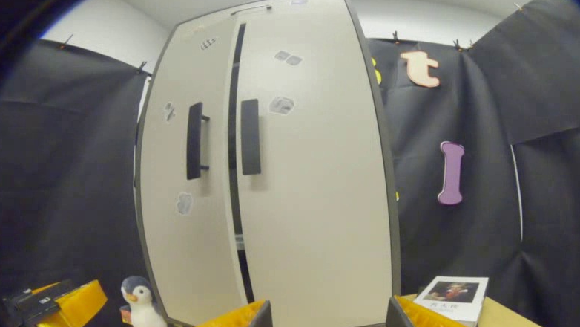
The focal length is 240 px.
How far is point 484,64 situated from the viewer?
827mm

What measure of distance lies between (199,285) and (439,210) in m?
0.90

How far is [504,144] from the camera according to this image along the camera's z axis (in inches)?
29.44

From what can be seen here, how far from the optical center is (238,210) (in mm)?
388

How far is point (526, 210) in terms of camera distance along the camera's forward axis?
2.026ft

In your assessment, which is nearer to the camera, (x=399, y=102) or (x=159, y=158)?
(x=159, y=158)

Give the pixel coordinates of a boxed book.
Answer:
[452,297]

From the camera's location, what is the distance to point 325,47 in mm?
442

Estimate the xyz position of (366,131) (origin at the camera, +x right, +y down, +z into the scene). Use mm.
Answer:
(129, -65, 392)

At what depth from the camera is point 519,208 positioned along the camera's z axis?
0.66 m

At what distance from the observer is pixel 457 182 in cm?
80.4

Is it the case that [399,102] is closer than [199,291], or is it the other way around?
[199,291]

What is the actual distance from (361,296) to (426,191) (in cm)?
66.7

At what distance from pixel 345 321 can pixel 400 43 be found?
1400 mm

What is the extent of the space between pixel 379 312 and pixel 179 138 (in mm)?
529

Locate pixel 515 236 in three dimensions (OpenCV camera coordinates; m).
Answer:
(0.991, 0.303, 0.642)

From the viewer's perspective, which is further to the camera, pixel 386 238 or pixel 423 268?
pixel 423 268

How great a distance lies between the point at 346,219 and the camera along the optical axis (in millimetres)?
365
